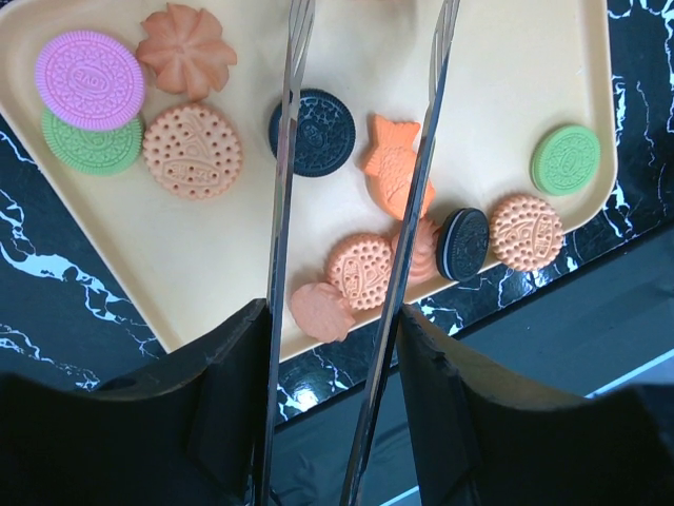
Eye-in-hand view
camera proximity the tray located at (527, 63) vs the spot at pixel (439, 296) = The tray located at (527, 63).
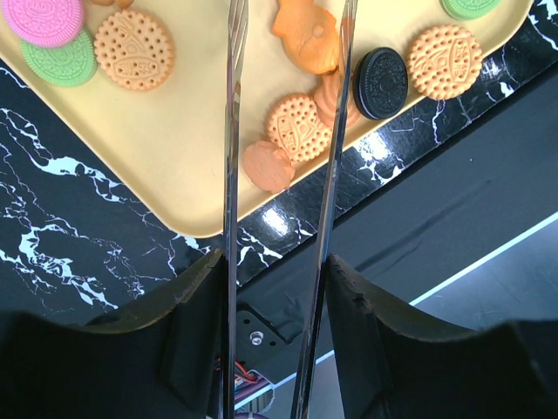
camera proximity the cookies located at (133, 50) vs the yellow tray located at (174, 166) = The cookies.
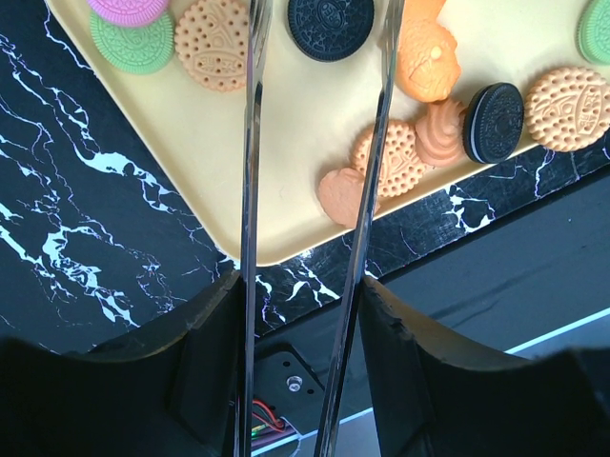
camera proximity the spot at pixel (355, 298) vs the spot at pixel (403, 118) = The spot at pixel (355, 298).
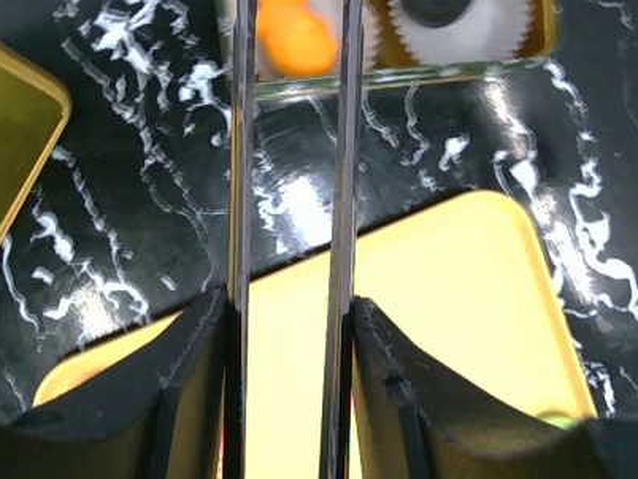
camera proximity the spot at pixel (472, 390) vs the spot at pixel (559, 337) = The spot at pixel (472, 390).
